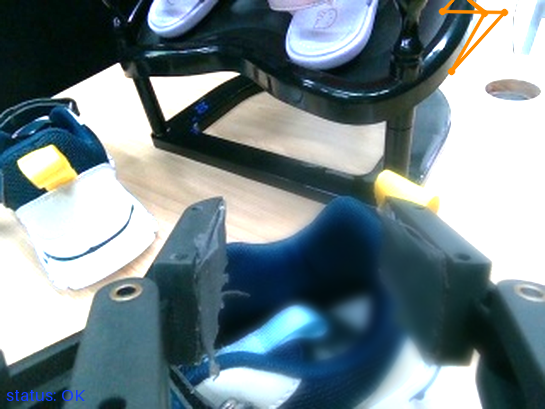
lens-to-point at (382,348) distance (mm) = 124
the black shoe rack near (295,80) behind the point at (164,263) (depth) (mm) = 154
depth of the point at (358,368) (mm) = 123
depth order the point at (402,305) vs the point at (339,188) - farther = point at (339,188)
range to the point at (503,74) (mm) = 396
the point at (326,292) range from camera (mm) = 174
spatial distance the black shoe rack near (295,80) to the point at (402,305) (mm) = 169
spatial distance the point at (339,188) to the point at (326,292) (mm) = 125
